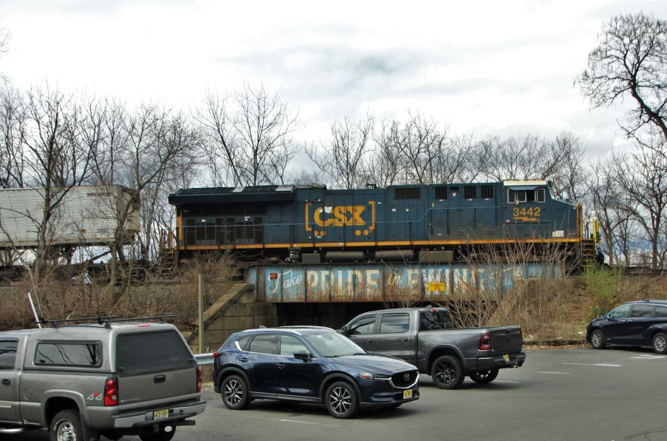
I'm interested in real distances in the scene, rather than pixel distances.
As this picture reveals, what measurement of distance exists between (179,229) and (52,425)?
25.9 m

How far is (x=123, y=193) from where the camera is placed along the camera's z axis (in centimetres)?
3421

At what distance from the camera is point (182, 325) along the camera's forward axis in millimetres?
27699

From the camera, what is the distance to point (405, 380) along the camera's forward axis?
11.3 metres

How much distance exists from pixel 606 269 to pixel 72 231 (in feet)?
84.3

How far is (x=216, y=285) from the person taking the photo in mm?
29994

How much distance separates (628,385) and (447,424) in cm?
599

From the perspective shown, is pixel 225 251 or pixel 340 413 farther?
pixel 225 251

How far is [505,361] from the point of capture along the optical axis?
1425 cm

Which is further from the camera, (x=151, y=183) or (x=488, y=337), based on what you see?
(x=151, y=183)

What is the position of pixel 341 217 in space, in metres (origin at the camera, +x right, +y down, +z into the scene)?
(0.40, -0.13, 33.14)

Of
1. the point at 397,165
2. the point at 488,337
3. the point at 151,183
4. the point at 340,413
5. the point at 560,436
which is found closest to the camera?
the point at 560,436

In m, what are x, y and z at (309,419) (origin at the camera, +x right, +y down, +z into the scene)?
(-0.39, 3.31, 11.11)

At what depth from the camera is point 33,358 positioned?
8.65 m

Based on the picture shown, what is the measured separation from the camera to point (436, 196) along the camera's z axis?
1282 inches

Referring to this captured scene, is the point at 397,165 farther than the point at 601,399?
Yes

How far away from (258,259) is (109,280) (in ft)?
25.9

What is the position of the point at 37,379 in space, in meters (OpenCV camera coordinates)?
(-3.76, 2.01, 8.43)

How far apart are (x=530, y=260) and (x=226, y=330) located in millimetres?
12936

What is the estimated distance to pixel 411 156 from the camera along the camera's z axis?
54432mm

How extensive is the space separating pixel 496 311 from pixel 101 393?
1943 centimetres

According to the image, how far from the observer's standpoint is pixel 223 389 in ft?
41.3

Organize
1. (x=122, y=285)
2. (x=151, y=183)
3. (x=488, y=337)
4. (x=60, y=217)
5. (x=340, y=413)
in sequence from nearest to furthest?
(x=340, y=413), (x=488, y=337), (x=122, y=285), (x=60, y=217), (x=151, y=183)
